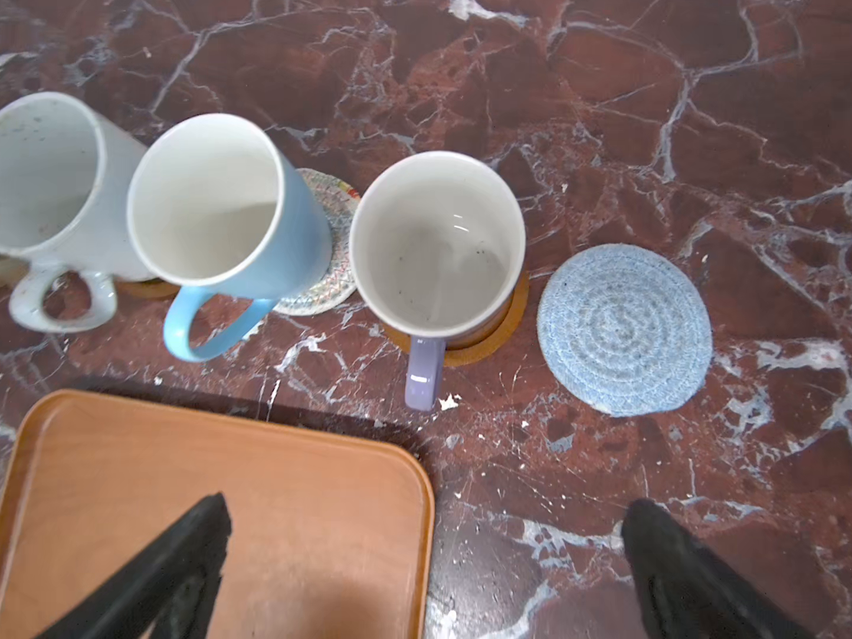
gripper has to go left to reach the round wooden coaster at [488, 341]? Nope.
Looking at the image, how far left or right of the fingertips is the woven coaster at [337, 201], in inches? 2.3 inches left.
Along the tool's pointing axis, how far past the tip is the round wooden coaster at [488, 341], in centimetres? 16.0 centimetres.
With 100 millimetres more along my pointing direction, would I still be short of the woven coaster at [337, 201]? Yep.
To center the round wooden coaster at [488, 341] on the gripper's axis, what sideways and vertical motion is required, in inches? 1.9 inches right, 2.4 inches down.
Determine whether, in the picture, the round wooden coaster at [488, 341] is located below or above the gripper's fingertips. Above.
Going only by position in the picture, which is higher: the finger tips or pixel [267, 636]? The finger tips.
